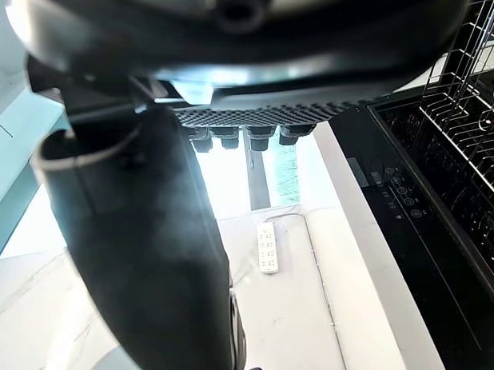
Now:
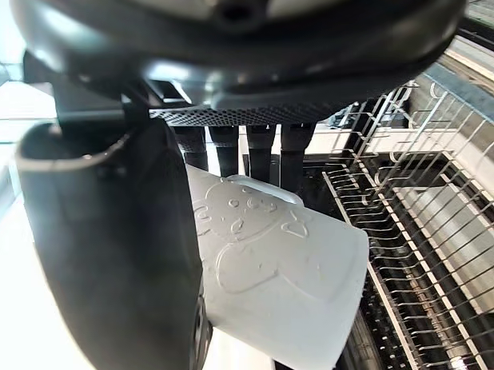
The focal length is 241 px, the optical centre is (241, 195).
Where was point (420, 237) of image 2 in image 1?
out of view
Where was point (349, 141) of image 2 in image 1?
[449, 63]
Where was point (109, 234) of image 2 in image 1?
on the gripper
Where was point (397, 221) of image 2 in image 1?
out of view
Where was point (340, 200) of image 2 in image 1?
[447, 130]
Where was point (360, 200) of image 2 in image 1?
[473, 126]
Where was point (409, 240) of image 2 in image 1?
out of view
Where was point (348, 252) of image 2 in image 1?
out of view
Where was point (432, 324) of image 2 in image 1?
out of view
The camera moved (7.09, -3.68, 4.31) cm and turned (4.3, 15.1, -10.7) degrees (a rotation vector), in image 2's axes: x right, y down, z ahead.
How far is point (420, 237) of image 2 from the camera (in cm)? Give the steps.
In image 1: out of view, so can't triangulate
Estimated depth ≈ 49.3 cm
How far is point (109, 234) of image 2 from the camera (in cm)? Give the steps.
In image 1: it moves with the camera, so can't triangulate
Estimated depth ≈ 4.4 cm
